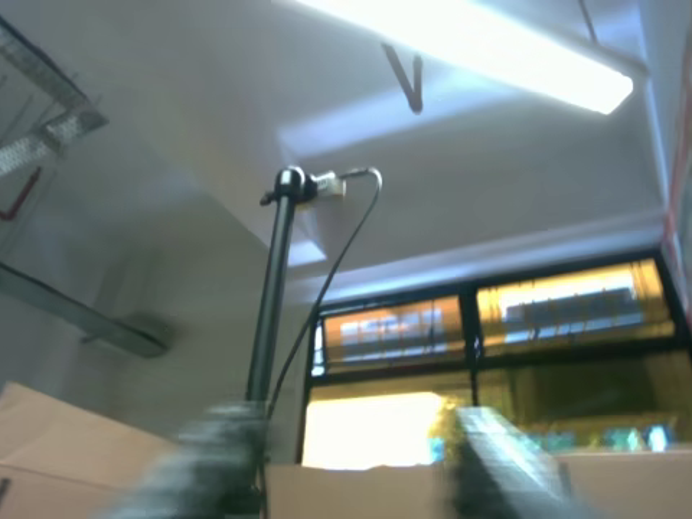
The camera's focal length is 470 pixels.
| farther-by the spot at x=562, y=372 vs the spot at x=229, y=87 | 1.2 ft |
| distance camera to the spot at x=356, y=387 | 11.4 ft |
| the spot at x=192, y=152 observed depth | 9.2 ft |
